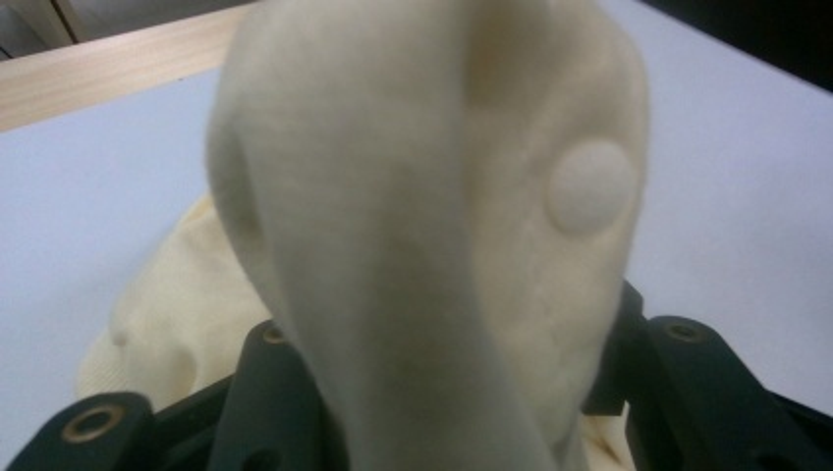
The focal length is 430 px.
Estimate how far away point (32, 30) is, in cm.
108.1
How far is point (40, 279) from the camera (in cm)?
16.6
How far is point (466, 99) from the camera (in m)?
0.053
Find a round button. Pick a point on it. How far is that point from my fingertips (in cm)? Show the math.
Where the fingertips would meet: at (453, 264), depth ≈ 11.4 cm
Round button: at (592, 185), depth ≈ 5.7 cm
Forward = object depth − fingertip depth = 5.7 − 11.4 = -5.7 cm
Right of the fingertips ≈ 1.4 cm
Down from the fingertips ≈ -1.4 cm
Total distance = √(forward² + right² + down²) = √((-5.7)² + 1.4² + (-1.4)²) = 6.0 cm
